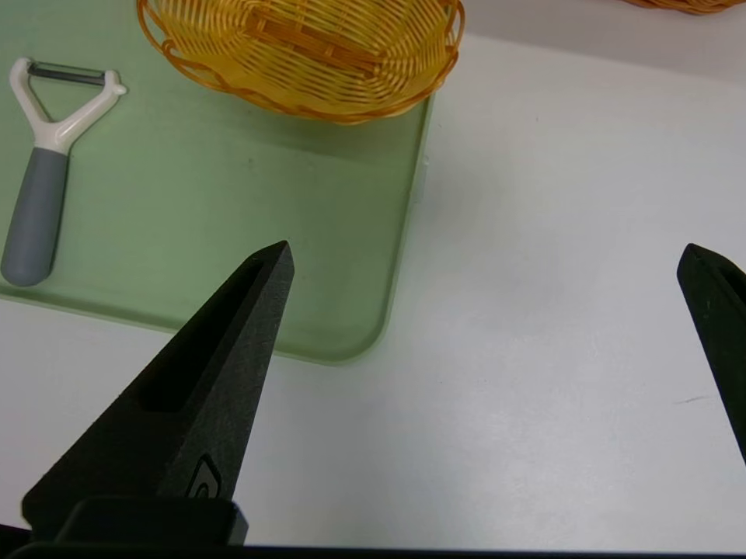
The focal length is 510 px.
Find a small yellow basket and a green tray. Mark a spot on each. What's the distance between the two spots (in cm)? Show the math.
Small yellow basket: at (303, 55), depth ≈ 31.3 cm
Green tray: at (249, 234), depth ≈ 32.4 cm
Difference across the image ≈ 11.7 cm
Depth difference = 32.4 − 31.3 = 1.1 cm
Total distance = √(difference across the image² + depth difference²) = √(11.7² + 1.1²) = 11.8 cm
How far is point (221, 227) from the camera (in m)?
0.324
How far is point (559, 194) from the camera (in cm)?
32.5
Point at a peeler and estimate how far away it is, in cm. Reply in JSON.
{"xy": [40, 187], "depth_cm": 30.8}
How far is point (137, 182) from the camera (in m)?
0.326
